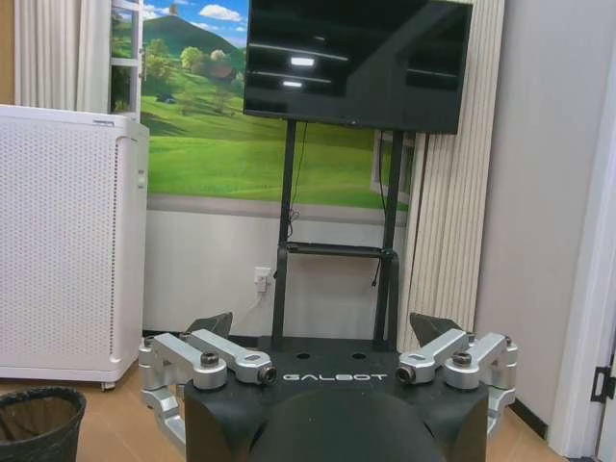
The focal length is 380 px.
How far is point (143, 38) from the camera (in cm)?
178.9
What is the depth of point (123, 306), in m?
1.454
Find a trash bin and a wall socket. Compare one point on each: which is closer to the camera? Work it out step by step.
Trash bin: pixel (39, 418), depth ≈ 99.3 cm
Wall socket: pixel (262, 271), depth ≈ 195.1 cm
Compare the depths: 99.3 < 195.1
Closer: trash bin
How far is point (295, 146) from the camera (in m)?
1.890
